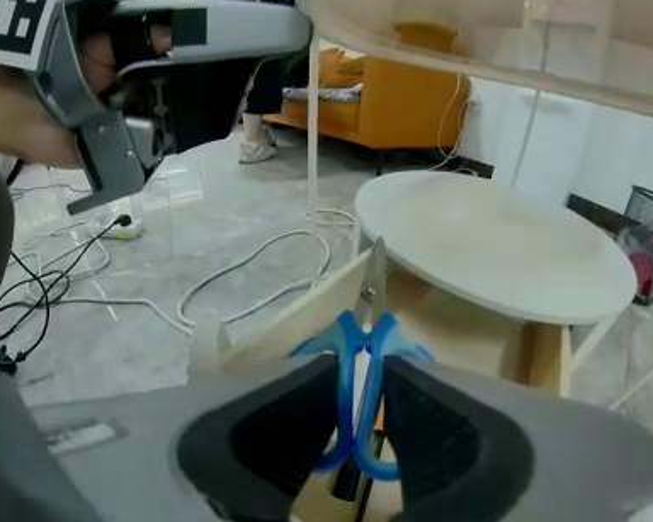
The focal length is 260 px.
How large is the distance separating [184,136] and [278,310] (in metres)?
0.345

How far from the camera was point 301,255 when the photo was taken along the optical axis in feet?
1.973

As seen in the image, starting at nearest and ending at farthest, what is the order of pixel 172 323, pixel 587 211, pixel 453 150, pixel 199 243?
pixel 172 323, pixel 199 243, pixel 587 211, pixel 453 150

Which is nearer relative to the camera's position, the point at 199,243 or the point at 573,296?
the point at 573,296

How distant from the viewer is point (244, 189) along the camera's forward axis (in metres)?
0.944

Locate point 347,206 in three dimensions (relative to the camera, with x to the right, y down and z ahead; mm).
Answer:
(70, -182, 846)

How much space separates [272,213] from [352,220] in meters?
0.248

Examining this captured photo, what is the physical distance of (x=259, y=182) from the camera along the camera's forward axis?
1.015 meters

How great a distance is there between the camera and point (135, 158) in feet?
0.412

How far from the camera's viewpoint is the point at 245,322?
0.437 m

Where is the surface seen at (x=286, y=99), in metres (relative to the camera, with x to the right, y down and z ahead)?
(-0.277, -0.996, 1.422)

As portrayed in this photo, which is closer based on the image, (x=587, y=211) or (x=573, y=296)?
(x=573, y=296)

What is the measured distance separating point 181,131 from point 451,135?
4.644 feet

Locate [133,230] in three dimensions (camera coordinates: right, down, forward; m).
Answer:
(-0.537, -0.070, 0.641)

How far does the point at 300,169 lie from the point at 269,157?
0.923 feet

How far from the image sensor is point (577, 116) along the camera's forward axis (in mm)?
520

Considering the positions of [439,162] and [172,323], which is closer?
[172,323]

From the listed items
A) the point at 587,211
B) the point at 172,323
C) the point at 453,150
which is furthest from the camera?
the point at 453,150

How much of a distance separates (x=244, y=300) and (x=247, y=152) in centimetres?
104.2

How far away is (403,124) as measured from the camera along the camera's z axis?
3.299 ft

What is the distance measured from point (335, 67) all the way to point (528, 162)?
1565mm

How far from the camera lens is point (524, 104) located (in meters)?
0.651

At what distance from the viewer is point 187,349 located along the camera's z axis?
0.385 m
